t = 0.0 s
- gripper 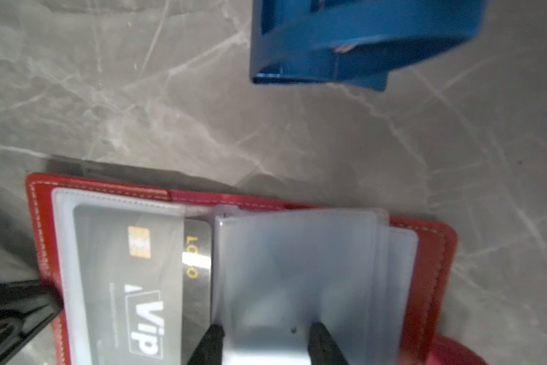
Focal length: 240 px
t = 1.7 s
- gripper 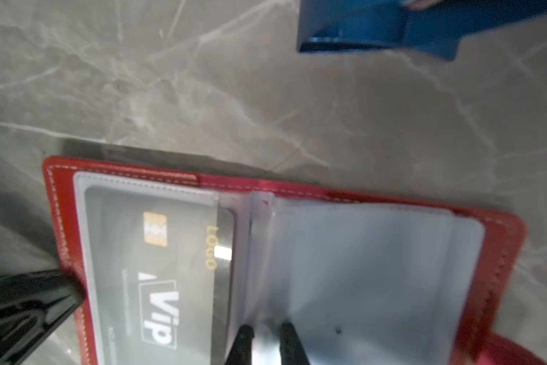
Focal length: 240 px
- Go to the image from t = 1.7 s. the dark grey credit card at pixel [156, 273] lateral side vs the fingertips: Left
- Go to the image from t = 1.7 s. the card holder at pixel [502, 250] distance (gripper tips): 87 mm
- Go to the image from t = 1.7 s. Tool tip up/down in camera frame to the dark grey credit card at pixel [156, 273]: Up
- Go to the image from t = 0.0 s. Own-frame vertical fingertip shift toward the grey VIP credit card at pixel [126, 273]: Up
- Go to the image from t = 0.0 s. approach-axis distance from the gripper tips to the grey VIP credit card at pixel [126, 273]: 15 mm
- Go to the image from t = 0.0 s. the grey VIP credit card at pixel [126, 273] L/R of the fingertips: Left
